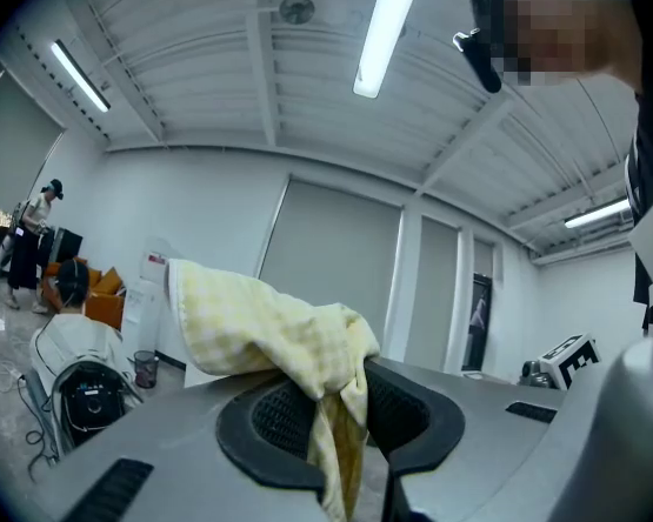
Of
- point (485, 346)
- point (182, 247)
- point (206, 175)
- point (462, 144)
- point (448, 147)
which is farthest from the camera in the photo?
point (485, 346)

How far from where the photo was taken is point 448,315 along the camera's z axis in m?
2.047

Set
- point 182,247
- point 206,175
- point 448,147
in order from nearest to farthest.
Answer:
point 448,147, point 182,247, point 206,175

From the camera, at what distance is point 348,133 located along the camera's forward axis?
5.710 ft

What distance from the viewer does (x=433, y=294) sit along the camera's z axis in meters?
2.075

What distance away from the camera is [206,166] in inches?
76.53

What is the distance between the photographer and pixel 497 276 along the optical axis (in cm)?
227.7

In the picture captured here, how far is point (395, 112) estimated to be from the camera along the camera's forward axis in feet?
4.444

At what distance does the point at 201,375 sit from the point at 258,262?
3.813ft

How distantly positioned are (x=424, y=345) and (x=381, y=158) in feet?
7.833

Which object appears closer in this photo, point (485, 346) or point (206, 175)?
point (206, 175)

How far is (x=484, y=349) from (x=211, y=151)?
510.1 centimetres

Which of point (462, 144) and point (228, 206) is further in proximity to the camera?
point (228, 206)

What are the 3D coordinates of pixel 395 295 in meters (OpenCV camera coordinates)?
(0.805, 0.400, 1.958)

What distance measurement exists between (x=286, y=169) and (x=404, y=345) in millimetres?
2487

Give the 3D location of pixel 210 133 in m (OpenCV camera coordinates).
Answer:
(-1.529, -1.686, 1.856)

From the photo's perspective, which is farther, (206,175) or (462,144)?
(206,175)

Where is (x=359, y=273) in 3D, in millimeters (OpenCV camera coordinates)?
(382, 143, 2041)

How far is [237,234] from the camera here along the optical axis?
1.820m

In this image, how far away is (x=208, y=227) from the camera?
5.889 feet

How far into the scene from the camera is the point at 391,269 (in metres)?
2.111

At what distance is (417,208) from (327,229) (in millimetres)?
1229

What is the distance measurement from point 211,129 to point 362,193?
2203 mm
